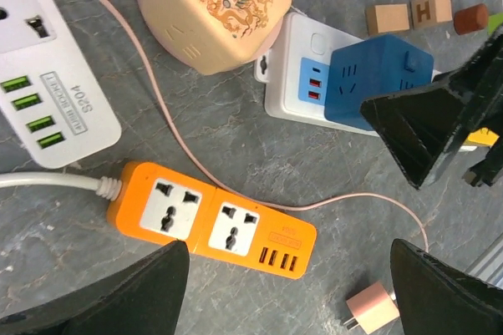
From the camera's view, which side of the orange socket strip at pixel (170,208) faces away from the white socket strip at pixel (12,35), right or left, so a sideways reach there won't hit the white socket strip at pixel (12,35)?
right

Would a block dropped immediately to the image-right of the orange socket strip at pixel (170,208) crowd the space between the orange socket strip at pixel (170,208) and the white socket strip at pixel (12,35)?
no

